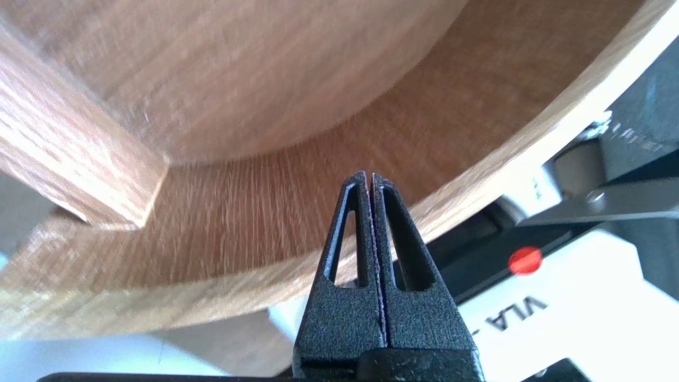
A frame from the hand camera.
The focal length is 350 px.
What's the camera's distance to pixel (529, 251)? 22 centimetres.
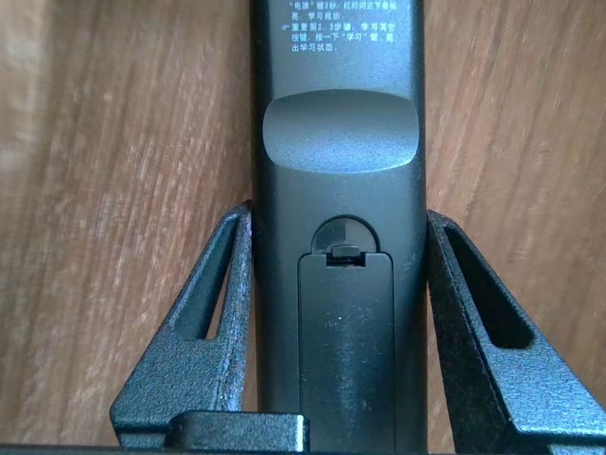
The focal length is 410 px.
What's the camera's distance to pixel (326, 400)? 9 centimetres.
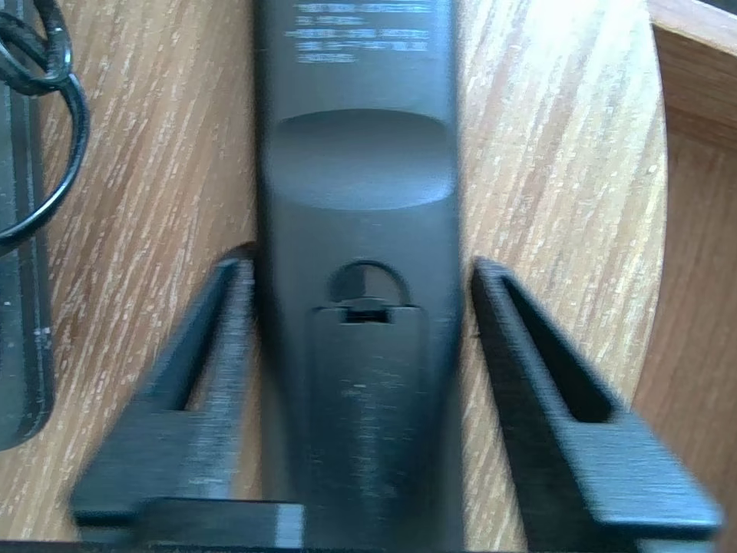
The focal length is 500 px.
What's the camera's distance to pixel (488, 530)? 14 centimetres.
